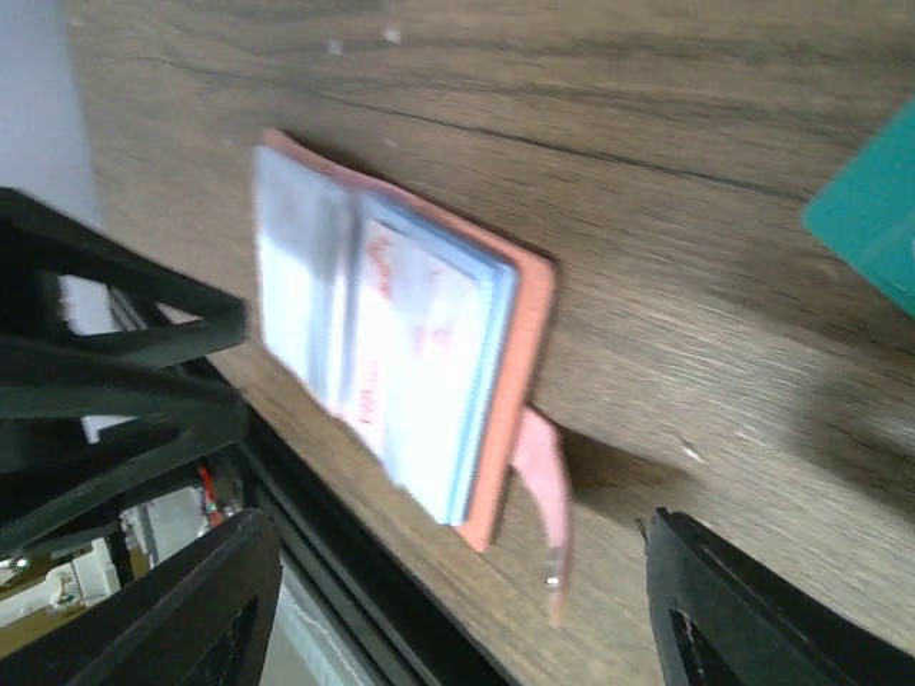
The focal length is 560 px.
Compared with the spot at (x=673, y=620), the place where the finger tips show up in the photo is higher.
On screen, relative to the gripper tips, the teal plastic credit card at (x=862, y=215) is higher.
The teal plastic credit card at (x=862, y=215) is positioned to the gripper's right.
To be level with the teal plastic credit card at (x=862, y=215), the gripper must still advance 1.9 centimeters.
